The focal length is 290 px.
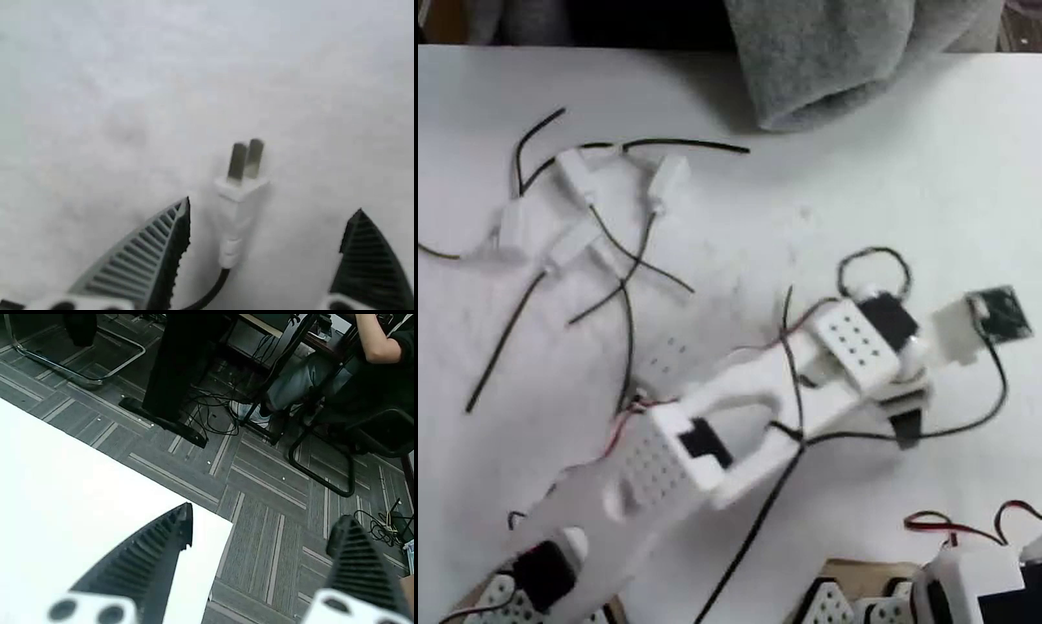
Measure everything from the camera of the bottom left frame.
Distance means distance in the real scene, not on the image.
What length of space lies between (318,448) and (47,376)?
1517mm

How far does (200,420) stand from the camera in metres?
1.558

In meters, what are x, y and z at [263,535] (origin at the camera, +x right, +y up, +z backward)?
(0.219, -0.292, -1.277)

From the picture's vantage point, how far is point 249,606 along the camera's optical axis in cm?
107.4

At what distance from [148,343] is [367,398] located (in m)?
1.262

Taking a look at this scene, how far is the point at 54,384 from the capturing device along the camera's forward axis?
1345 mm

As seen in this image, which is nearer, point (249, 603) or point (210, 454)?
point (249, 603)

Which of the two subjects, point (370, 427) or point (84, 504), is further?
point (370, 427)

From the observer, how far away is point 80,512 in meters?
0.373

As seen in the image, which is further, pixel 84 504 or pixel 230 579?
pixel 230 579

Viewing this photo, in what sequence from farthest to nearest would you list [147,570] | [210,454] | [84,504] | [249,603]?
[210,454], [249,603], [84,504], [147,570]

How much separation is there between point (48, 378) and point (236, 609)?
1289 millimetres

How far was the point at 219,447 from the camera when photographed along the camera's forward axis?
1.495m

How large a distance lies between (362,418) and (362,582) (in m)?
1.424

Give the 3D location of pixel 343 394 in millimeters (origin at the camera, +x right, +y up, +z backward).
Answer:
(603, 347, -1355)

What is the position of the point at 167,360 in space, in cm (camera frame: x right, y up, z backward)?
(-18.5, 44.1, -118.6)

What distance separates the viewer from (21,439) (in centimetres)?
40.2

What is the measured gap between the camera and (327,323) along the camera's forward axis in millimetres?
1230

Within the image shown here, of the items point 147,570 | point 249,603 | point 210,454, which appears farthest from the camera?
point 210,454

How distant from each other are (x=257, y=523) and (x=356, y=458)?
0.990 m

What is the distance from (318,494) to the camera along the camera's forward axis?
1.571m

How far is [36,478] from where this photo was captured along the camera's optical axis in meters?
0.378

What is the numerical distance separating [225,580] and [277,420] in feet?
3.430
